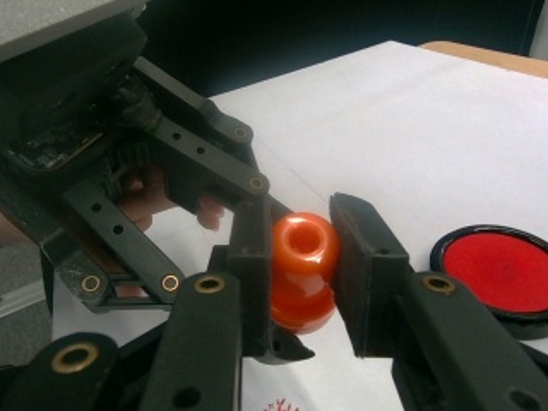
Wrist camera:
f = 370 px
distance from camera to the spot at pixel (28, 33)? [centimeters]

The depth of the spot at pixel (28, 33) is 8.6 cm.

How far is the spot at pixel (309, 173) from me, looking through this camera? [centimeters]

The spot at pixel (309, 173) lies at roughly 31.5 cm from the camera.

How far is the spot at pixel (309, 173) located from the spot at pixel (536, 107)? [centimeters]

A straight line from the spot at pixel (309, 173) to the spot at pixel (536, 107) would be 22.8 cm long.

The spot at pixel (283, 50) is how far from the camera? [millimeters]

The spot at pixel (283, 50) sits 603 mm from the camera.

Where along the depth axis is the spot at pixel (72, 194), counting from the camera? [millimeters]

The spot at pixel (72, 194) appears at a camera distance of 122 mm.

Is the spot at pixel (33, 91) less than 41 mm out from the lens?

no

